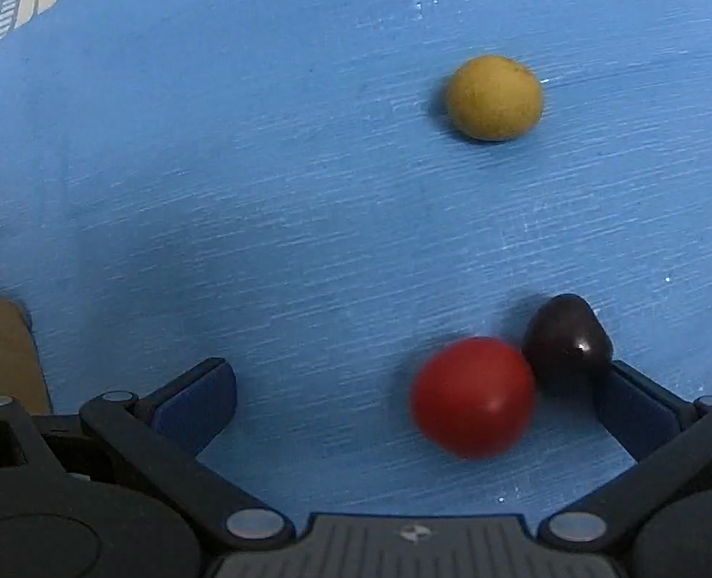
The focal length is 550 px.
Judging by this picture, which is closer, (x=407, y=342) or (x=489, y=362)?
(x=489, y=362)

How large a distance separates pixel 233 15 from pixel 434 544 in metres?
0.184

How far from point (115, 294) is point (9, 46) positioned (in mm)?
135

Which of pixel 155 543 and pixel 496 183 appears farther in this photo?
pixel 496 183

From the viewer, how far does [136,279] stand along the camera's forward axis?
0.164m

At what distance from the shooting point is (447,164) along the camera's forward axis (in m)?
0.160

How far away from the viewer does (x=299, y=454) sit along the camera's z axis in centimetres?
14.8

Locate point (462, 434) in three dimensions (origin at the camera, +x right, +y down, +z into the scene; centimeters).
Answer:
(2.5, 3.5, 12.6)

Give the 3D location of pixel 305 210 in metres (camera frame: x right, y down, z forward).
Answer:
(-0.015, -0.023, 0.162)

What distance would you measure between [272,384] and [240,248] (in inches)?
1.61

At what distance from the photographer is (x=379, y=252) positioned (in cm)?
15.7

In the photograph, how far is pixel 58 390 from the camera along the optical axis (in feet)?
0.527

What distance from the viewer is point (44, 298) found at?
0.167 metres

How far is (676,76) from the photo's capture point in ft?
0.524

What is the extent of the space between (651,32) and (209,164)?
0.164 meters

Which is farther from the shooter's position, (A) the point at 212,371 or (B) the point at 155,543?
(A) the point at 212,371

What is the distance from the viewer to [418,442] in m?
0.145

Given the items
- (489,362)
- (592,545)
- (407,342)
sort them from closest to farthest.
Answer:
(592,545)
(489,362)
(407,342)

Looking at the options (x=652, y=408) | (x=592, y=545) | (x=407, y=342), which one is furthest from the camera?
(x=407, y=342)

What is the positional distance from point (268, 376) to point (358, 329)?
0.029 meters

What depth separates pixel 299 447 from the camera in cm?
14.8

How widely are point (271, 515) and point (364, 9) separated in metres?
0.167

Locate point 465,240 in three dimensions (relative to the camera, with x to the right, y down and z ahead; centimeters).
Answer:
(3.1, -1.4, 15.5)
